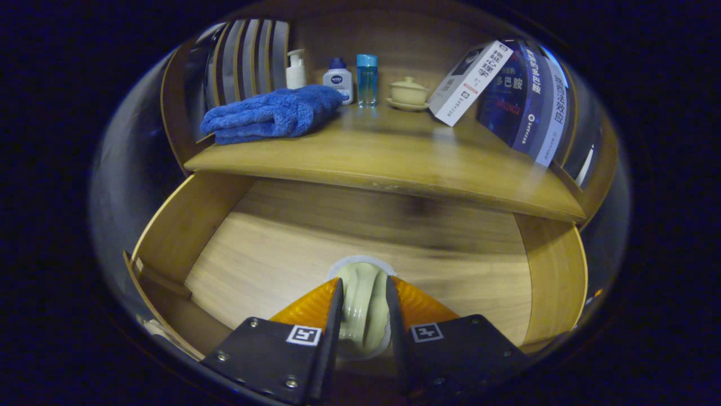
Estimate the true distance between the table at (394, 155) and the saucer at (409, 107).
(1) 8.0 inches (2) 3.8 inches
Answer: (1)
Say the depth of the saucer at (409, 107).
(1) 10.7 inches (2) 5.9 inches
Answer: (1)
depth check: the open drawer at (281, 248) vs the spot at (417, 207), which is farther
(1) the spot at (417, 207) (2) the open drawer at (281, 248)
Answer: (1)
